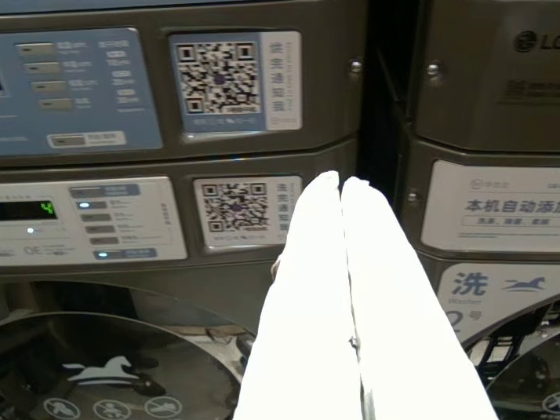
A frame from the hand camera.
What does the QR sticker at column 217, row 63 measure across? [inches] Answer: Around 2.5 in
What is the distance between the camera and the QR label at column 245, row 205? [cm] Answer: Around 49.5 cm
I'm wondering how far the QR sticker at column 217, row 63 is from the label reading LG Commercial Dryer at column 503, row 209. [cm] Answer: Around 29.8 cm
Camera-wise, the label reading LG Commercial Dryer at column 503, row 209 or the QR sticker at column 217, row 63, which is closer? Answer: The QR sticker
